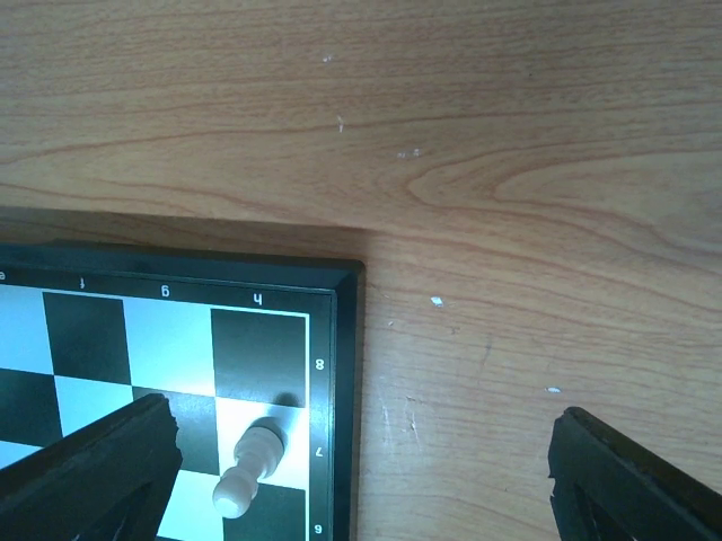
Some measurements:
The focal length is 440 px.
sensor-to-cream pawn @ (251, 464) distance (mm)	136
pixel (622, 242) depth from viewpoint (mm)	130
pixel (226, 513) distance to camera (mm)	125
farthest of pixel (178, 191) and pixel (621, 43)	pixel (178, 191)
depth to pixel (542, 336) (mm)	141
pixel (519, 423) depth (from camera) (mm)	149
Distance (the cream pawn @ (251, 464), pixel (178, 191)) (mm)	94
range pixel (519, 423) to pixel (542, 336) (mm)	32
